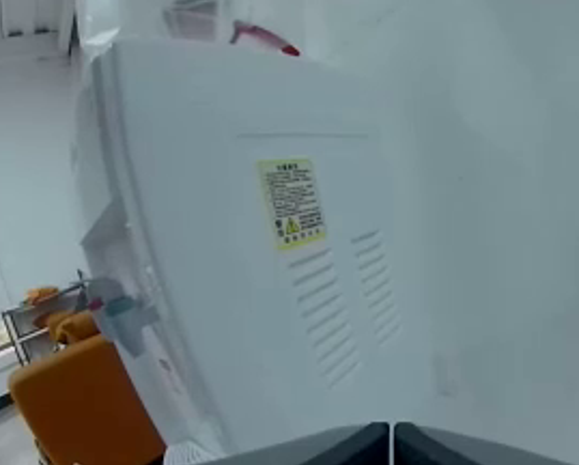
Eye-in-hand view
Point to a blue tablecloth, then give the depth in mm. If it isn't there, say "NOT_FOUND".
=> NOT_FOUND
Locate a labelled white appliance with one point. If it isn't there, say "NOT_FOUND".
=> 298,268
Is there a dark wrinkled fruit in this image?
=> No
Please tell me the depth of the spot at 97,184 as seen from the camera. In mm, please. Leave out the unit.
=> 229
